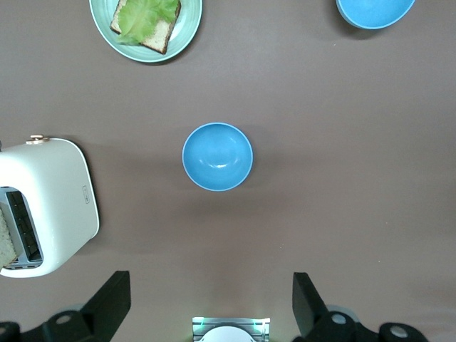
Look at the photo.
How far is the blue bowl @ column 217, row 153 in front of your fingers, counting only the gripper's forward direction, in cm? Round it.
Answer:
40
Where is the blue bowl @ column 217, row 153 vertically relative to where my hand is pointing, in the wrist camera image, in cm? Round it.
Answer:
up by 7
